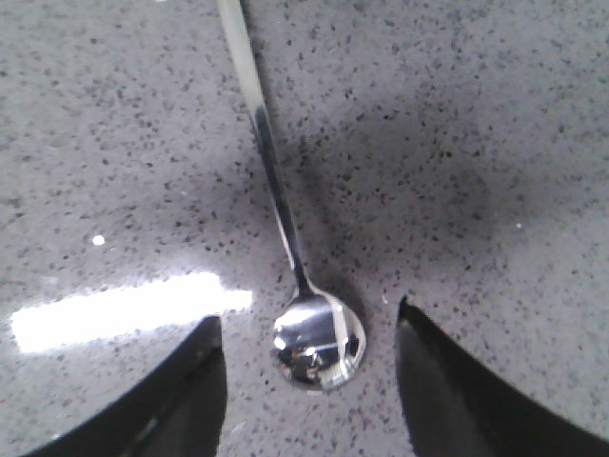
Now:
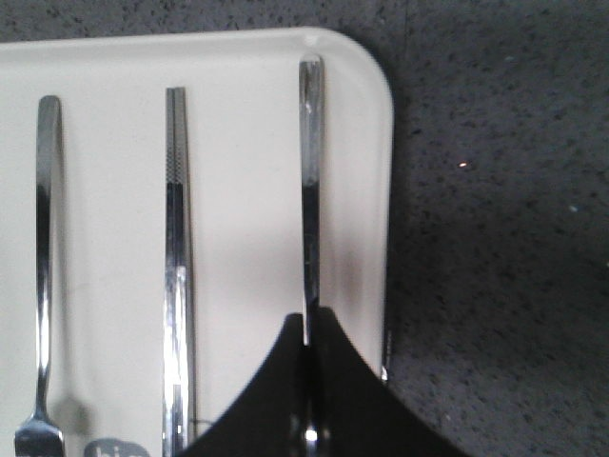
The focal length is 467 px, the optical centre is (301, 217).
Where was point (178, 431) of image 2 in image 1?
out of view
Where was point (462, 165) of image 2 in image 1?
out of view
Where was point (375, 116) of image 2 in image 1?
out of view
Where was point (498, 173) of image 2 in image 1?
out of view
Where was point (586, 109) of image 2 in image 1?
out of view
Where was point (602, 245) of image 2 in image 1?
out of view
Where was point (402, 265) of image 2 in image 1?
out of view
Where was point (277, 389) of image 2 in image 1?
on the gripper
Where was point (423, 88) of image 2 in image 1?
out of view
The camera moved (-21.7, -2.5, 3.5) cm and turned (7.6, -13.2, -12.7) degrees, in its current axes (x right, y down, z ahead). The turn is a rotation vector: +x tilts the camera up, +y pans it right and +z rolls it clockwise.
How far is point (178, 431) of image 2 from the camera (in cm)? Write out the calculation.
In image 1: out of view, so can't triangulate
Depth by eye ≈ 19.9 cm
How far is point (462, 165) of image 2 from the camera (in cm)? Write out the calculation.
In image 1: out of view, so can't triangulate
Depth by eye ≈ 18.2 cm
